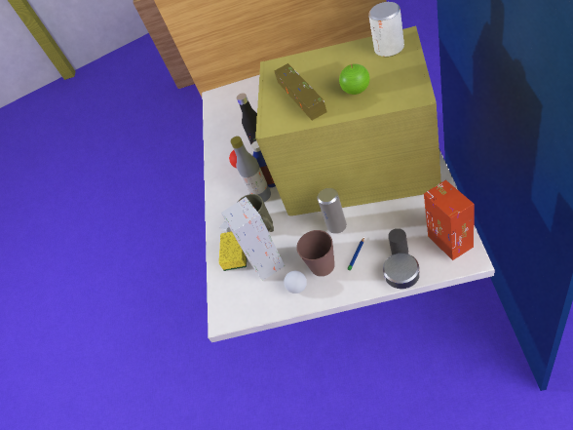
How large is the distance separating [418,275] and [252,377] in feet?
3.738

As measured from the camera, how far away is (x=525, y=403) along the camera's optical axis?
6.051 ft

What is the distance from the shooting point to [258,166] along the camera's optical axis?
1.478 metres

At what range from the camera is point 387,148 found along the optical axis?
4.234 feet

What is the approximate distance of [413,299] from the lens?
219.1 cm

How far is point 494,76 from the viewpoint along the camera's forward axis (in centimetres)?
145.2

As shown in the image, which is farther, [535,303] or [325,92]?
[535,303]

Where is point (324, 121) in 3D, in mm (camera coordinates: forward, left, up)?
(1243, -90, 219)

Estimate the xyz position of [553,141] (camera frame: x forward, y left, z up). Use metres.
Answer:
(1.181, -0.588, 0.161)

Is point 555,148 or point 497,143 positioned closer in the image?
point 555,148

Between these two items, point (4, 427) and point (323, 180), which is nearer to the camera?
point (323, 180)

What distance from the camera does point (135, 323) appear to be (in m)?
2.486

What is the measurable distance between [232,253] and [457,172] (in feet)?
4.038

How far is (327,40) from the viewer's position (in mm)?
1882

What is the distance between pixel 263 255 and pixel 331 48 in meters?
0.581

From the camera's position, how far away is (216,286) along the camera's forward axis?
1414mm

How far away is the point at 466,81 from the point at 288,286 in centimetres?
95.2
